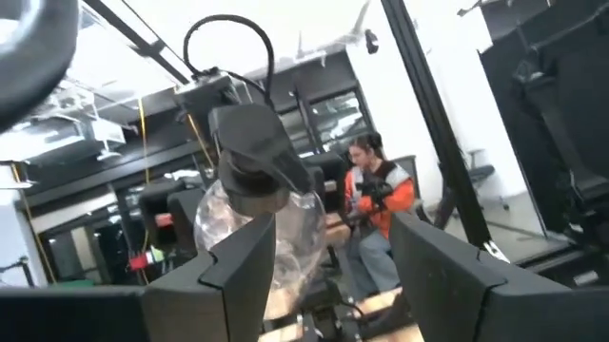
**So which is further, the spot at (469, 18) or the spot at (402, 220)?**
The spot at (469, 18)

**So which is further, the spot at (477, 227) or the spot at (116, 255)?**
The spot at (116, 255)

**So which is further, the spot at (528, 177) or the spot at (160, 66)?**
The spot at (528, 177)

